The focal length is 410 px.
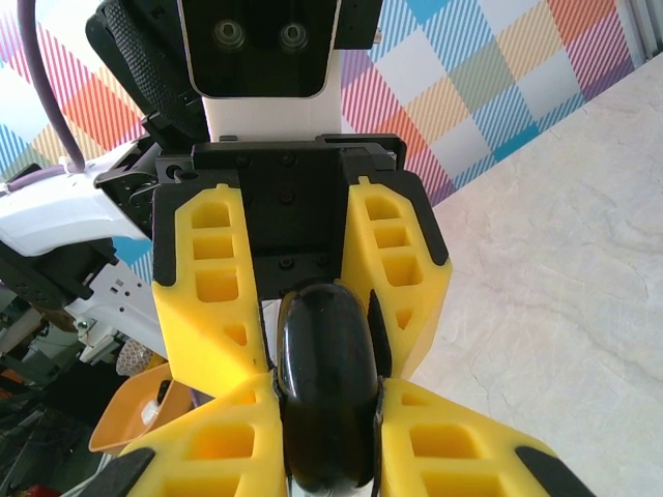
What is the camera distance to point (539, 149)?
2.131ft

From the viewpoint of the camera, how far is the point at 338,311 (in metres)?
0.083

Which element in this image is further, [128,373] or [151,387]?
[128,373]

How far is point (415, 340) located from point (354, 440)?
35mm

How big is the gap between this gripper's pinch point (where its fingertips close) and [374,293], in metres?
0.031

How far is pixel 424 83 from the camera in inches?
26.48

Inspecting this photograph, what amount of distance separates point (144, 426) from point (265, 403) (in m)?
0.920

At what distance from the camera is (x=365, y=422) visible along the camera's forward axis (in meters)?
0.075

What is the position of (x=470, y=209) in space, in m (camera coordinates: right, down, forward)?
(0.234, -0.065, 0.659)

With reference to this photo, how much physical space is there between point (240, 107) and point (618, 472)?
396 mm

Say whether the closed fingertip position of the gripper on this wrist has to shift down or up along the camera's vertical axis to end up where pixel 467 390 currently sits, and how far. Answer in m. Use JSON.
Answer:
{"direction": "down", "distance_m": 0.124}

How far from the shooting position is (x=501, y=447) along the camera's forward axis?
61mm

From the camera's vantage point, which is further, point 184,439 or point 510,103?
point 510,103

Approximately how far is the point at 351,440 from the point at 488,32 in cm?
72.7

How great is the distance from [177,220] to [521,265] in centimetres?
50.3

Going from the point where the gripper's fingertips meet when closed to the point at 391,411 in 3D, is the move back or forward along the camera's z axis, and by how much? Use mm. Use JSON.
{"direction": "back", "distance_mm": 19}

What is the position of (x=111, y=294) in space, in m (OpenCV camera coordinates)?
(-0.248, 0.052, 0.467)

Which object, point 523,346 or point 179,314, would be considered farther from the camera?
point 523,346

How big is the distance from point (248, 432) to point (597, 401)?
0.410 metres

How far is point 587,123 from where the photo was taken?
61.8 cm

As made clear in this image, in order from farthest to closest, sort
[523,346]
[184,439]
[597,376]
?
[523,346]
[597,376]
[184,439]

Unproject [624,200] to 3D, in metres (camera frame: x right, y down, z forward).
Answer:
(0.361, -0.060, 0.489)

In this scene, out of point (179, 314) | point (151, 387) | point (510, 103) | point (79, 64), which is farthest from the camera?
point (151, 387)

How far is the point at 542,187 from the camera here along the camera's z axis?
589mm

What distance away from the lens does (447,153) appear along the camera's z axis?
74.5 cm

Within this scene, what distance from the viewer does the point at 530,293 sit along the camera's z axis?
1.594 ft

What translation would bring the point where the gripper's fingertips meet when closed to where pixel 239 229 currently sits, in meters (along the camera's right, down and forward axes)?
(-0.026, -0.041, 0.021)
